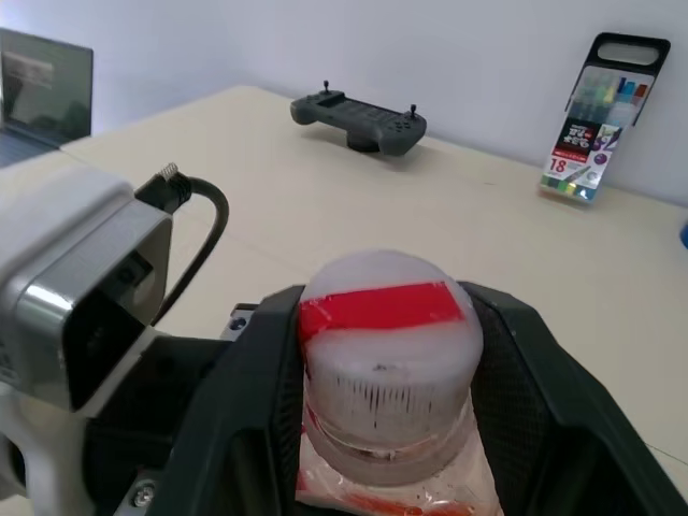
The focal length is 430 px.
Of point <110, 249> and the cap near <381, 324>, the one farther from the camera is point <110, 249>.
